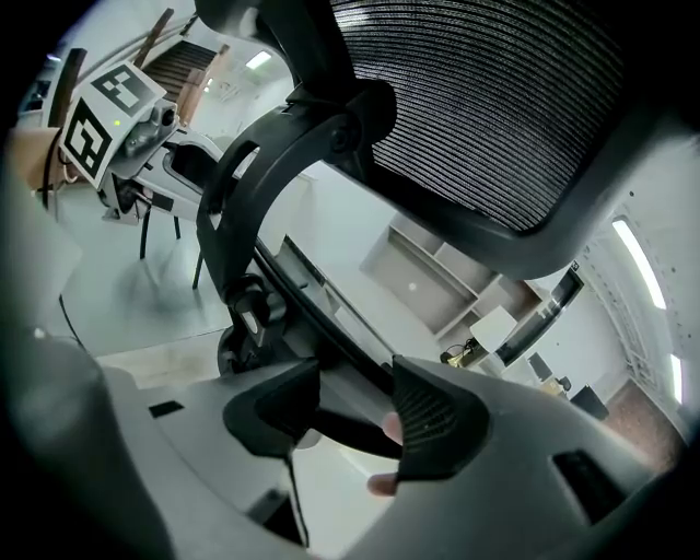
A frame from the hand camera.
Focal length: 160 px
<question>What's the camera depth reading for the spot at (396, 265) in millimetres? Number only.</question>
<answer>1018</answer>
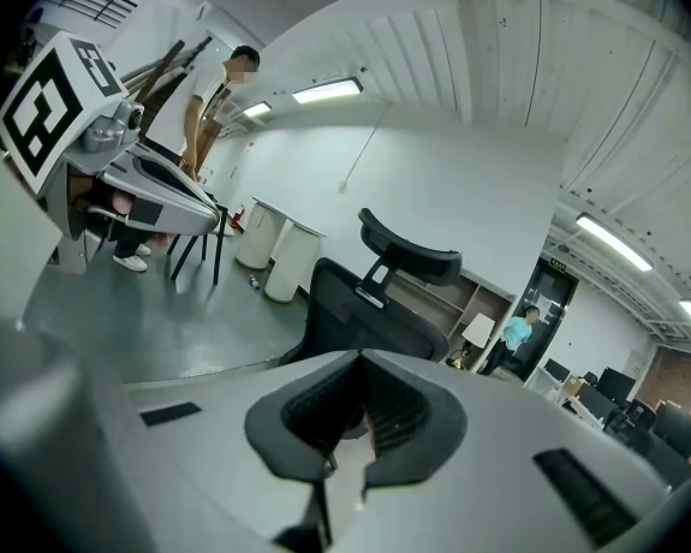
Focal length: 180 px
<question>What's the camera depth reading for the chair @ (374, 307) in millimetres? Number only.</question>
<answer>500</answer>
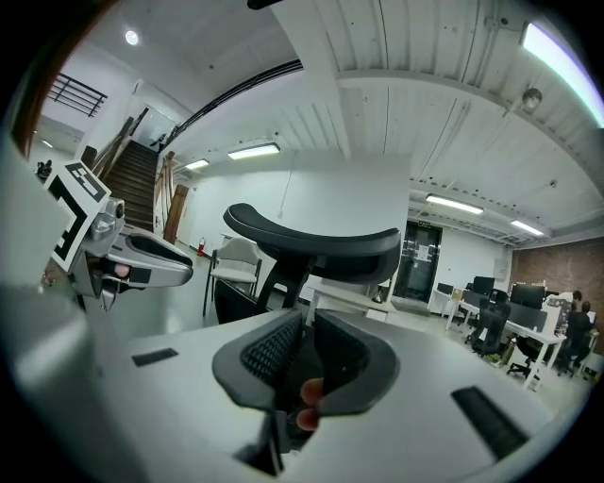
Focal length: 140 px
<question>What's the camera depth reading for the spot at (343, 214) in millimetres? Number only.</question>
<answer>2010</answer>
